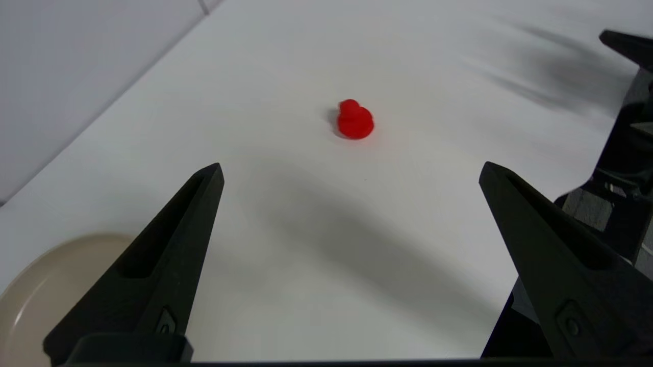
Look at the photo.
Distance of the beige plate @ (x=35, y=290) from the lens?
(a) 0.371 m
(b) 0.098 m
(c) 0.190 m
(a) 0.371 m

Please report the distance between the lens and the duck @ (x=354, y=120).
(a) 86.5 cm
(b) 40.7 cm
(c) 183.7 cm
(b) 40.7 cm

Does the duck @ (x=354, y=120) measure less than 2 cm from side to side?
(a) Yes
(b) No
(b) No

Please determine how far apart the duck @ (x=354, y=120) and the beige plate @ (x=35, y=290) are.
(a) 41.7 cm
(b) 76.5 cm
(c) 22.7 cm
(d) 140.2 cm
(a) 41.7 cm

